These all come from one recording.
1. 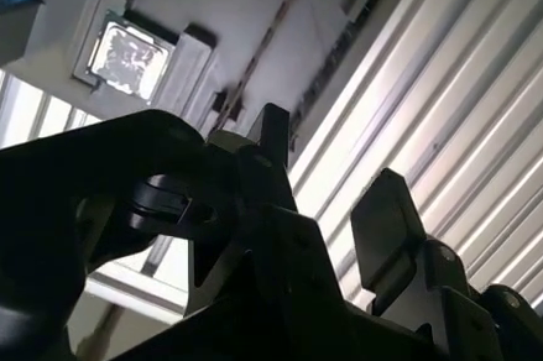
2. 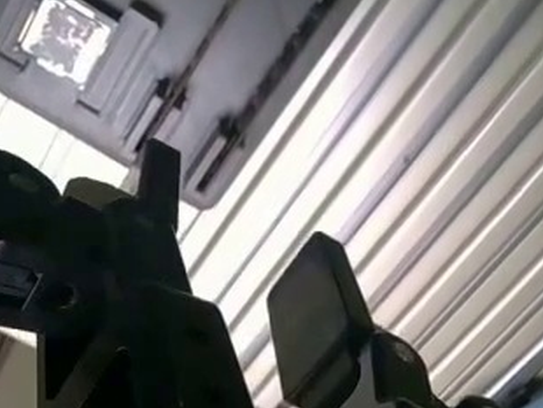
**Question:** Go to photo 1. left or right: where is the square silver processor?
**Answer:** left

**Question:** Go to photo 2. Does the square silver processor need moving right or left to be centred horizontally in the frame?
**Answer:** right

